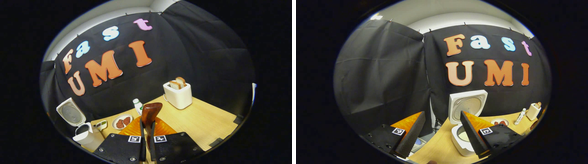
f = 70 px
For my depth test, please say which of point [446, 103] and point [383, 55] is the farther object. point [446, 103]
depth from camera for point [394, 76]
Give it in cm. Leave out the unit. 53.7
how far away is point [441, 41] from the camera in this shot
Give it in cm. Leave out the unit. 86.4
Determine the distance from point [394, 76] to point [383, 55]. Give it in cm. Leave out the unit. 24.3
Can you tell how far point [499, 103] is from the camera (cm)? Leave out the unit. 58.2
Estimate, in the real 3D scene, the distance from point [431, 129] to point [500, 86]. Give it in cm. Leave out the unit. 124.3
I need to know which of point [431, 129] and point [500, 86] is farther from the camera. point [431, 129]
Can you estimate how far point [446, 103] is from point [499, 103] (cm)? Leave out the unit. 70.6
